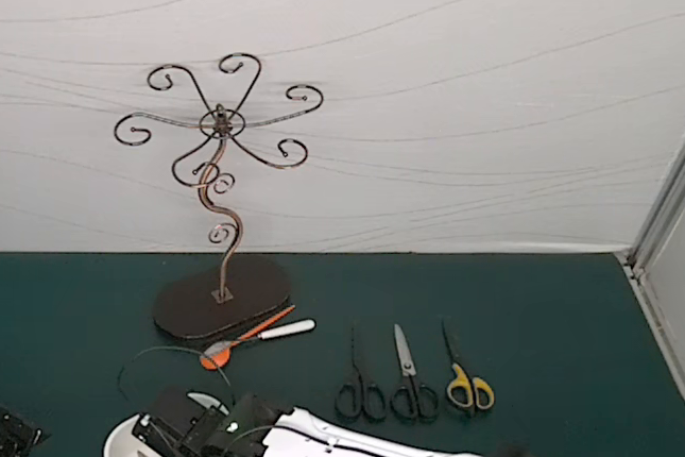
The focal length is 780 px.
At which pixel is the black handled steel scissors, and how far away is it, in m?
(416, 400), 1.058 m
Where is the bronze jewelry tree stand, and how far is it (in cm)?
(228, 297), 116.9 cm
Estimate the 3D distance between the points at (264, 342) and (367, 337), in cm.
15.1
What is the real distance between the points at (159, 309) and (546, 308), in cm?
58.7
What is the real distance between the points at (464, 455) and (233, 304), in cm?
62.9
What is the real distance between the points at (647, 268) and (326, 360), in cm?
57.2
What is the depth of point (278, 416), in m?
0.660
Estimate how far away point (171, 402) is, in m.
0.730
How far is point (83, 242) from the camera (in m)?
1.241
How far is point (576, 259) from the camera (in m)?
1.245
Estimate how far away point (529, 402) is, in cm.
106.3
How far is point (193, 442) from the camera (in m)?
0.714
